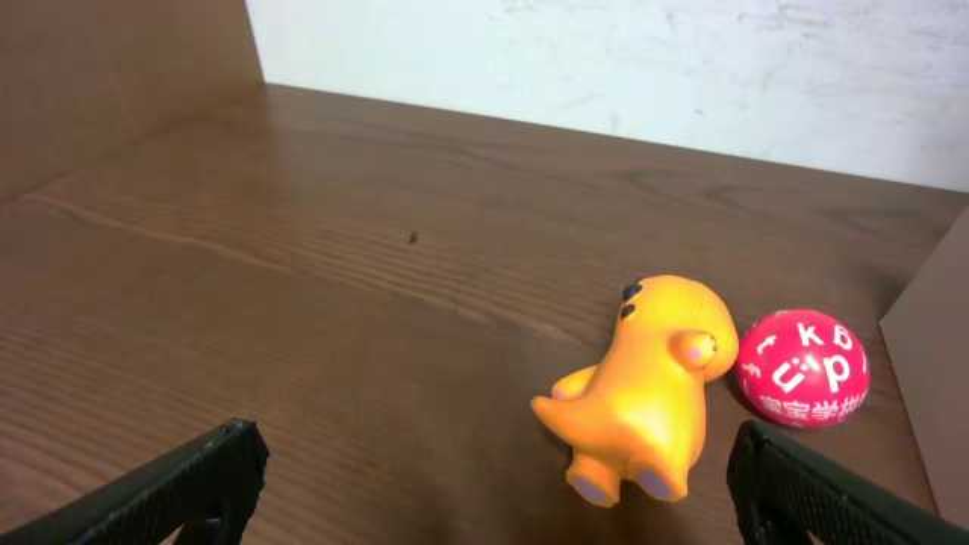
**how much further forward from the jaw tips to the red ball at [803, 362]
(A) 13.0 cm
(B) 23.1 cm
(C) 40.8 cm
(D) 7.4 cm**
A

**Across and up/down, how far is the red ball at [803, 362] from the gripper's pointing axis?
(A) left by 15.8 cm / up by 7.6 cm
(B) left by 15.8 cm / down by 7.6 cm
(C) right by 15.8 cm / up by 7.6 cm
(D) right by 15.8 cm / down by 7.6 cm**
D

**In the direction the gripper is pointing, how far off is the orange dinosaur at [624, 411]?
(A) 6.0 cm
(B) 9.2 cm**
B

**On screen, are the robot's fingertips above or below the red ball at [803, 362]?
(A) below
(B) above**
A

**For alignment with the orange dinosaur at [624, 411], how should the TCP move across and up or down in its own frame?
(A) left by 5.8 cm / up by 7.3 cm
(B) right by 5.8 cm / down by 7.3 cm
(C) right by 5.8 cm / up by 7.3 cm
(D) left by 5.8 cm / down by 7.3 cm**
B

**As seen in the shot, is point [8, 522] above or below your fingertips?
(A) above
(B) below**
B

